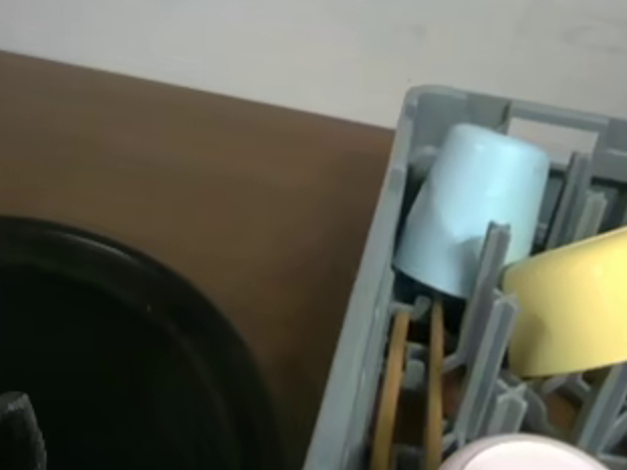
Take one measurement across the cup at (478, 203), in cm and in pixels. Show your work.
True size ≈ 8.5 cm
Endpoints: (449, 292), (501, 135)
Size in the image = √((501 − 449)² + (292 − 135)²) = 165 px
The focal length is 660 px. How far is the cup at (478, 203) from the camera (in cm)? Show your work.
Depth = focal length × true size / size in the image = 660 × 8.5 / 165 = 34.0 cm
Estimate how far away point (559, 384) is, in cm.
33.2
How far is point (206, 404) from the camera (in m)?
0.31
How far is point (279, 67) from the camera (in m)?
0.63
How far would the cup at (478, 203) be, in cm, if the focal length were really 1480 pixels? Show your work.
Depth = focal length × true size / size in the image = 1480 × 8.5 / 165 = 76.2 cm
